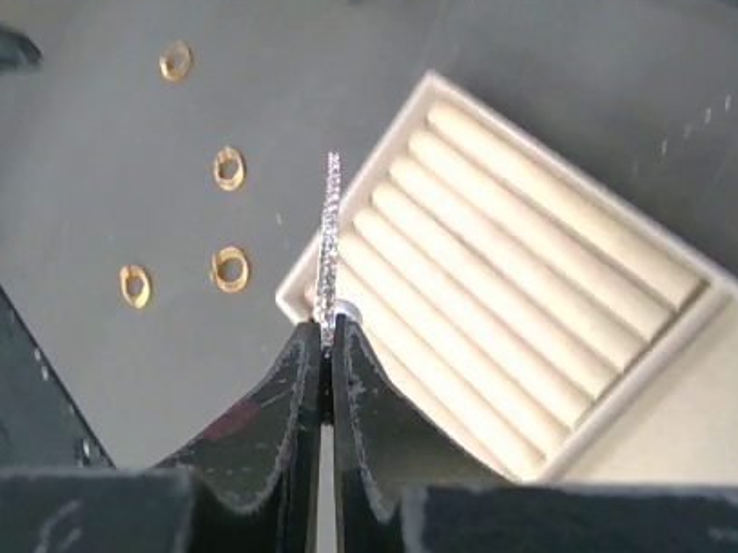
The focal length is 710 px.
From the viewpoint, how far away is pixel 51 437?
0.475 meters

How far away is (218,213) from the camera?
1.369 feet

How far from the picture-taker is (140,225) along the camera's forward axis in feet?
1.483

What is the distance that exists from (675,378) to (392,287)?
125 millimetres

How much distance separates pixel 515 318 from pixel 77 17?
1.344ft

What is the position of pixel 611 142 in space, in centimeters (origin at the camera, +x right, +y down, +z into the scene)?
(10.3, -5.7, 30.1)

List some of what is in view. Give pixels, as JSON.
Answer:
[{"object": "hoop", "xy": [334, 227]}]

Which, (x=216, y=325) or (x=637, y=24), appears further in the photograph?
(x=216, y=325)

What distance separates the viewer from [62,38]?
0.521 m

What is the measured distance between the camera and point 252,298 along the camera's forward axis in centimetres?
39.7

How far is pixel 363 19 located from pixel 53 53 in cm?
28.4

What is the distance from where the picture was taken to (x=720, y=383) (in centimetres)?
26.7

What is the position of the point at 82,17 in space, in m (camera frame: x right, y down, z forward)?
(-0.213, -0.193, 0.511)

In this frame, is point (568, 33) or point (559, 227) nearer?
point (559, 227)

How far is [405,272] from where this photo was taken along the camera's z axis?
0.330m

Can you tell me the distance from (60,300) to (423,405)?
29.6 centimetres

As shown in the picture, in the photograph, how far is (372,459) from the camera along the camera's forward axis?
8.1 cm

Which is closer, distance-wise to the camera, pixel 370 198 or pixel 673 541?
pixel 673 541
